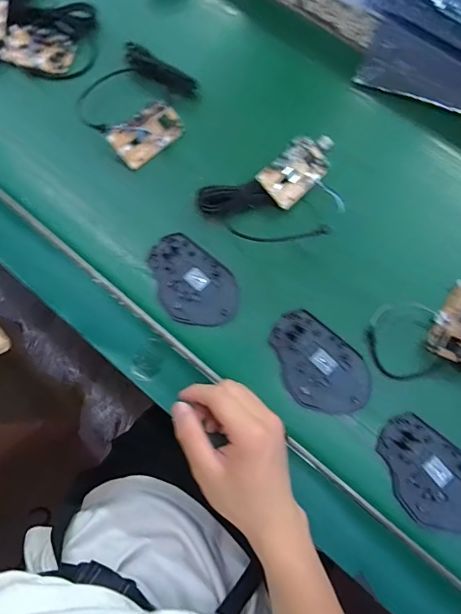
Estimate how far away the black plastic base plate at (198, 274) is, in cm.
43.3
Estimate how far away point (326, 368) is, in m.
0.40
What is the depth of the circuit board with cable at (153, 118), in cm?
48.2
